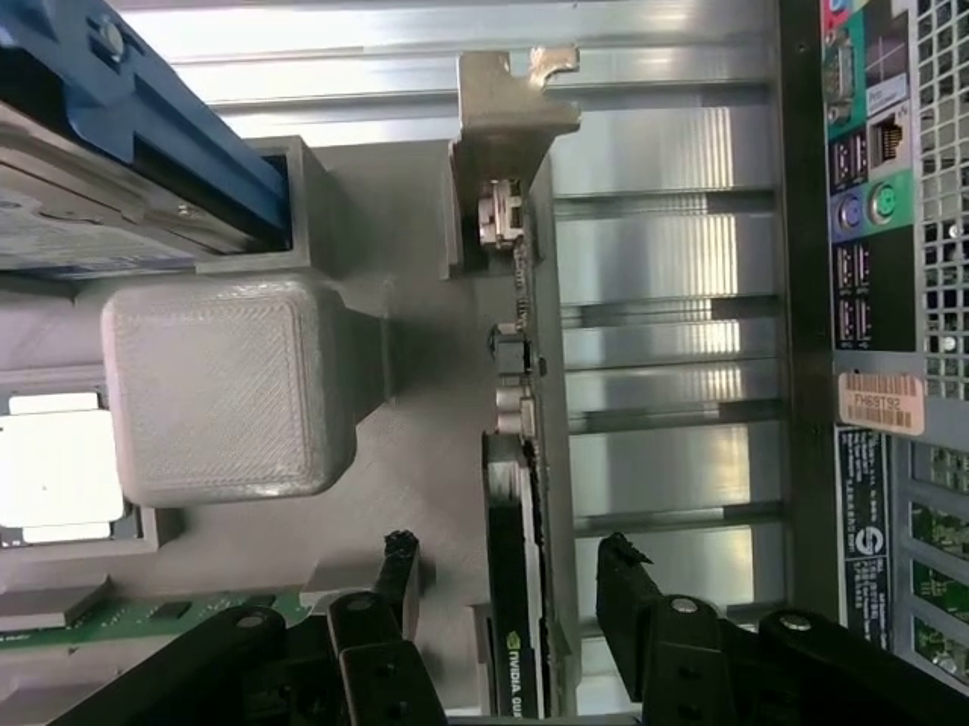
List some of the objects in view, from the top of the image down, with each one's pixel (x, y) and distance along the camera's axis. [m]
1. blue hard drive caddy: [74, 68]; 0.076 m
2. gray plastic block: [229, 387]; 0.072 m
3. green circuit board: [947, 533]; 0.190 m
4. green circuit board: [924, 573]; 0.202 m
5. green circuit board: [111, 619]; 0.195 m

